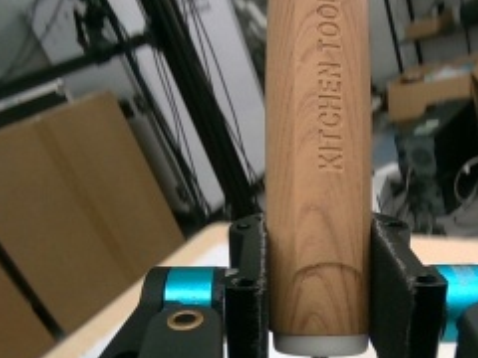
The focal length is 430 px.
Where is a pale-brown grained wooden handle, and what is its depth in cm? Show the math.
Location: (319, 60)
Endpoints: (267, 176), (369, 176)
Apparent span = 369 - 267 = 102 px
True span ≈ 2.3 cm
Depth = focal length × true span / apparent span = 430 × 2.3 / 102 = 9.7 cm
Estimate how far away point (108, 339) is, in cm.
58.1
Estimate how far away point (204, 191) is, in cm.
181.6
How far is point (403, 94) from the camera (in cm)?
264.1
